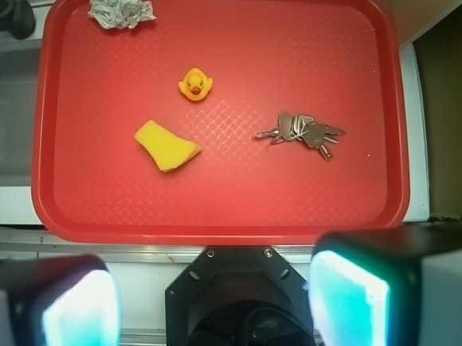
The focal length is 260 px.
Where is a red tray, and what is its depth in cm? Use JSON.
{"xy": [221, 222], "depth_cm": 28.1}
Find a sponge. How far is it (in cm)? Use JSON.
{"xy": [166, 145], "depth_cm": 26.1}
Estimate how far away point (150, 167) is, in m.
0.282
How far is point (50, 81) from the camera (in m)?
0.280
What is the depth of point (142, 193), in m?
0.280
